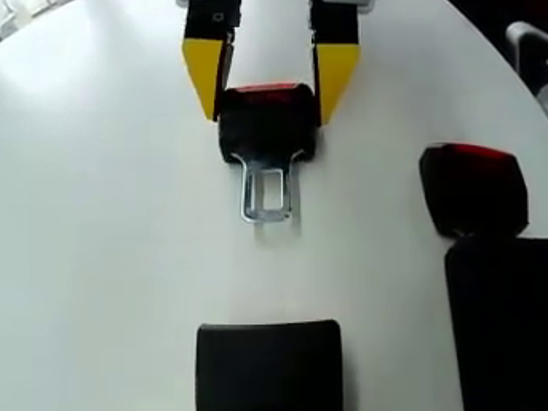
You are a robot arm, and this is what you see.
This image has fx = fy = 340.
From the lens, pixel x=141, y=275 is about 15.4 centimeters away.
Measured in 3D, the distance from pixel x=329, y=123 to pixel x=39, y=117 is 24.6 centimeters.
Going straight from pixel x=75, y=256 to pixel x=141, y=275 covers 4.7 centimeters.
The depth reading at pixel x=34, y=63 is 32.1 centimeters.
